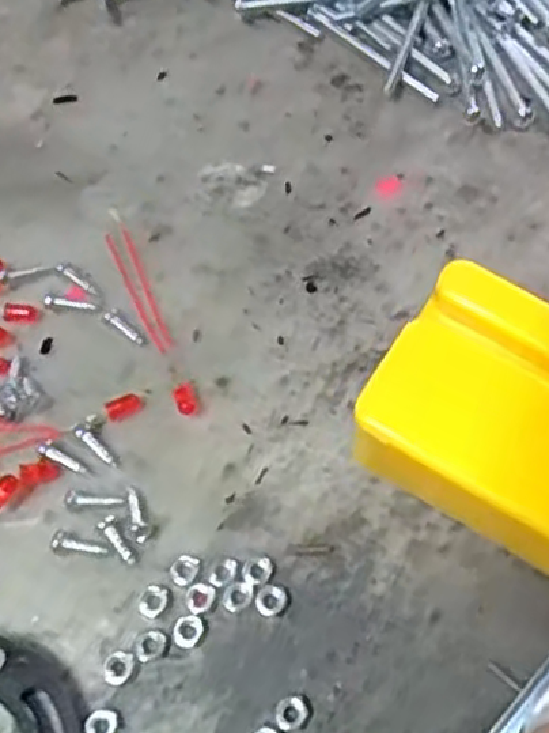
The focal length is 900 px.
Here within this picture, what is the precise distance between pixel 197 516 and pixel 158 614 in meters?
0.025

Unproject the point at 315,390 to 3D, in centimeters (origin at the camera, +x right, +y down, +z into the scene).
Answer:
(1.1, 0.6, 23.6)

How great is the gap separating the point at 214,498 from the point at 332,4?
174 millimetres

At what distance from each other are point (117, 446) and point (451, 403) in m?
0.097

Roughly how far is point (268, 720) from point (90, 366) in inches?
3.96

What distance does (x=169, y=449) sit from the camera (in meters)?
0.232

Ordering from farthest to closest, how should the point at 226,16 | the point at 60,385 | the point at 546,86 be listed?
the point at 226,16 → the point at 546,86 → the point at 60,385

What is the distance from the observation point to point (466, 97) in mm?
276

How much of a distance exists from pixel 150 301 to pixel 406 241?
0.244 ft

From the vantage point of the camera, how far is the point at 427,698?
0.199 metres

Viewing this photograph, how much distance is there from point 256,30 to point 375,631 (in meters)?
0.200

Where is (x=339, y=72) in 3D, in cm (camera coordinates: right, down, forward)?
(2.1, -9.6, 28.9)

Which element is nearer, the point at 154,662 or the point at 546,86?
the point at 154,662

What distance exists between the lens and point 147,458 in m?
0.232

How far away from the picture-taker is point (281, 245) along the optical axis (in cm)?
25.8

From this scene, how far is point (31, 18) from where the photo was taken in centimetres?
31.1

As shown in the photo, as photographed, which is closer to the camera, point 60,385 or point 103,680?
point 103,680

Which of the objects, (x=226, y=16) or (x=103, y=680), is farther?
(x=226, y=16)

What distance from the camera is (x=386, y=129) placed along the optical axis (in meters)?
0.277

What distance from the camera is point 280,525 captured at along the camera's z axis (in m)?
0.220

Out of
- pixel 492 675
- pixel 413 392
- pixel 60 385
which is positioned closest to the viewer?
pixel 413 392

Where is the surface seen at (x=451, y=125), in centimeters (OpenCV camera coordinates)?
(5.5, -7.5, 27.4)

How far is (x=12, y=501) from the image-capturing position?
8.95 inches
